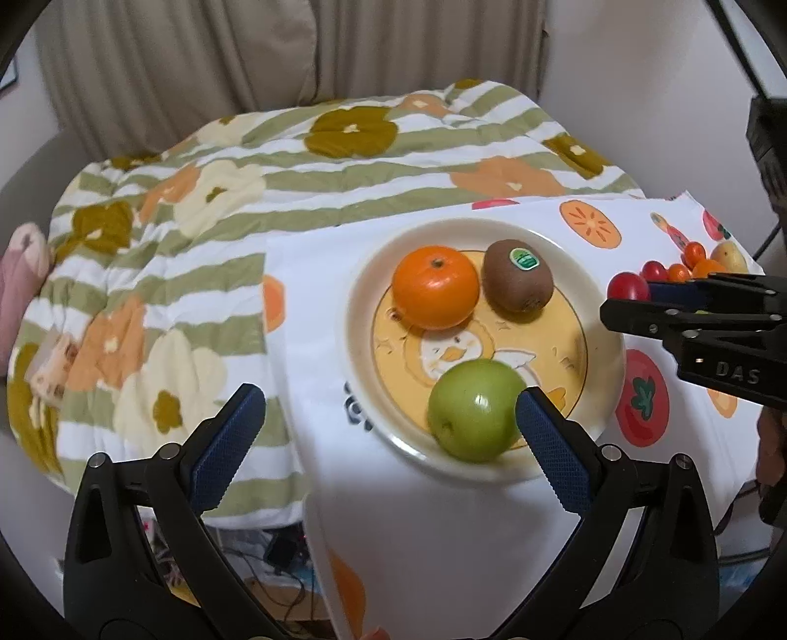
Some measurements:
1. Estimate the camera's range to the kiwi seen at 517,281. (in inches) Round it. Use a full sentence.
Along the camera's viewing axis, the kiwi seen at 517,281 is 7 in out.
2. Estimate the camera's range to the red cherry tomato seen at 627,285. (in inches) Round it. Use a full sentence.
Along the camera's viewing axis, the red cherry tomato seen at 627,285 is 5 in out.
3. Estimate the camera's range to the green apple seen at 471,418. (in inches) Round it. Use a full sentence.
Along the camera's viewing axis, the green apple seen at 471,418 is 5 in out.
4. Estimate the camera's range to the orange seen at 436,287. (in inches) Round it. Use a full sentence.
Along the camera's viewing axis, the orange seen at 436,287 is 7 in out.
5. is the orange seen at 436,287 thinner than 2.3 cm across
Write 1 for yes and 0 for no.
0
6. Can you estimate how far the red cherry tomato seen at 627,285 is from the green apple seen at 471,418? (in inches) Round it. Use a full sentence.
A string stretched from the green apple seen at 471,418 to the red cherry tomato seen at 627,285 would measure 5 in.
